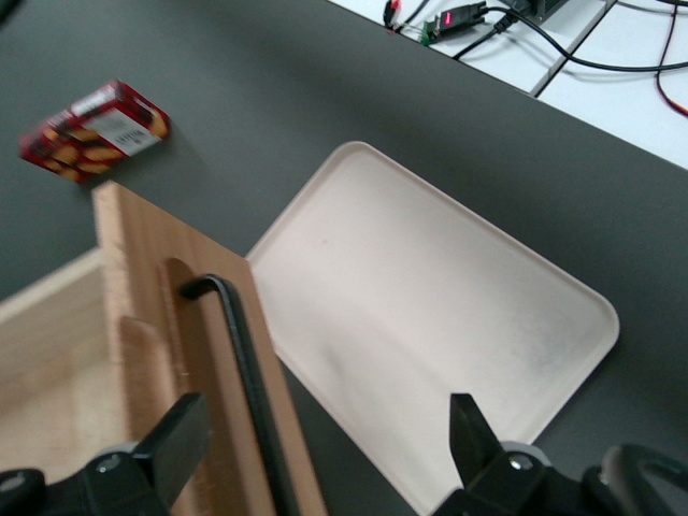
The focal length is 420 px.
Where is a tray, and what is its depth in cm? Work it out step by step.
Pixel: (402, 303)
Edge pixels: (283, 214), (540, 430)
Span in the image = sqrt((540 - 283)**2 + (430 - 214)**2) = 336 px
Real span ~ 37.8 cm
Depth = focal length * real span / span in the image = 420 * 37.8 / 336 = 47.2 cm
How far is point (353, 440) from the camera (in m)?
0.440
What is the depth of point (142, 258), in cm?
22.1
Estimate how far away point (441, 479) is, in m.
0.399
